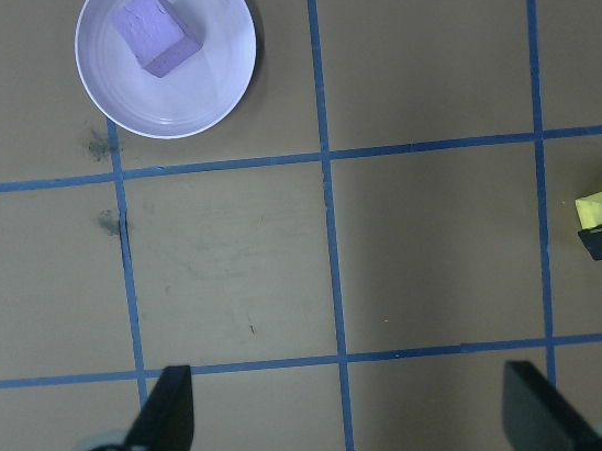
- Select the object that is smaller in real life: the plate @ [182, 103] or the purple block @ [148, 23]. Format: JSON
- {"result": "purple block"}
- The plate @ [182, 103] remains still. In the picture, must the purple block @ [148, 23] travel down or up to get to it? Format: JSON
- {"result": "down"}
